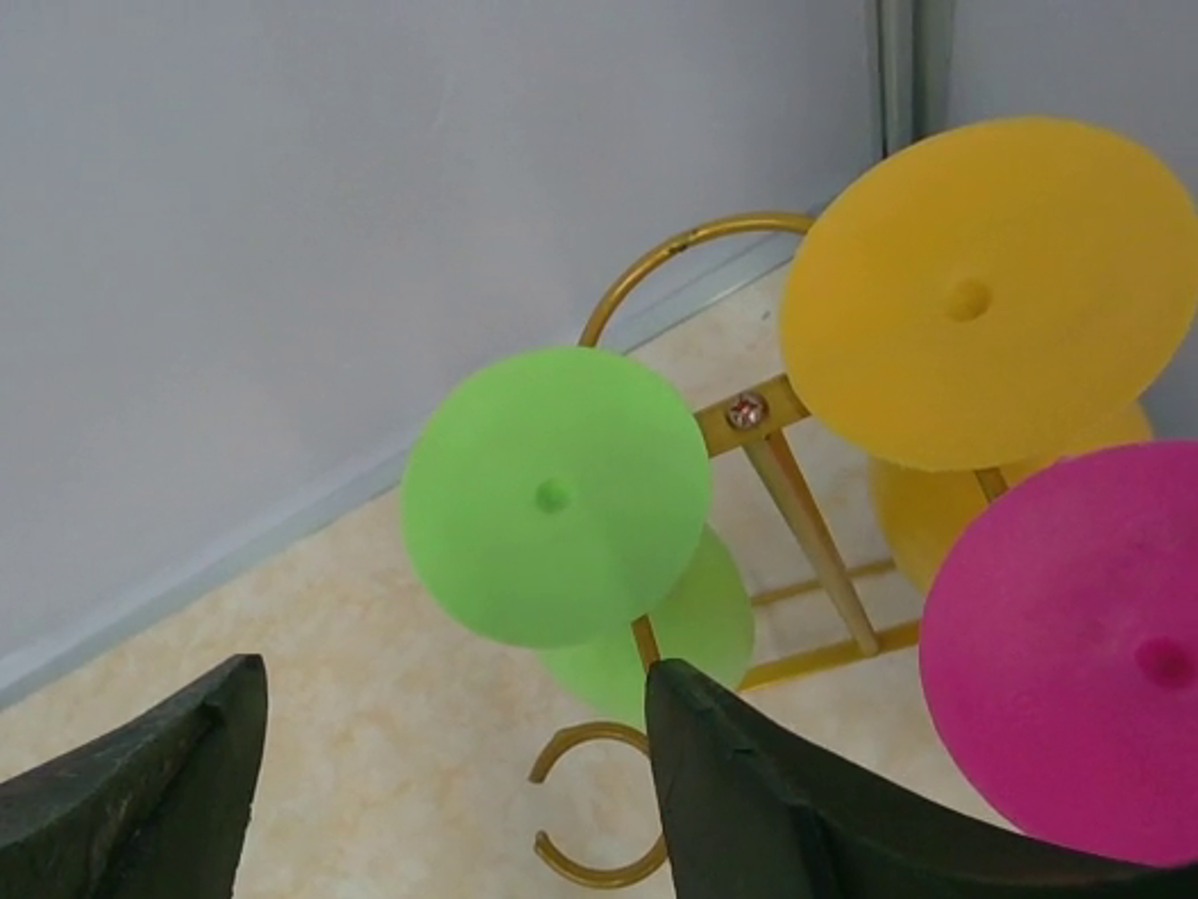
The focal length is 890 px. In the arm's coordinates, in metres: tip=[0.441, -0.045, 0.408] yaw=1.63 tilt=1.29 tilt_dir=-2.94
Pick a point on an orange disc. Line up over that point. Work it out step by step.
Orange disc: at (988, 296)
Spot straight below the gripper: (775, 838)
Gap right in the picture ≈ 0.096 m
Gap up in the picture ≈ 0.077 m
Picture right, in the arm's axes = (cos(yaw), sin(yaw)) = (cos(1.63), sin(1.63)) = (-0.059, 0.998)
Picture up, in the arm's axes = (-sin(yaw), cos(yaw)) = (-0.998, -0.059)
Move = gap right × picture right + gap up × picture up = 0.096 × (-0.059, 0.998) + 0.077 × (-0.998, -0.059) = (-0.083, 0.091) m
Target = tip + move = (0.441, -0.045) + (-0.083, 0.091) = (0.358, 0.046) m
Distance to move = √((-0.083)² + 0.091²) = 0.123 m
Lined up to begin with (within 0.02 m)? 0.123 ≥ 0.02, so no
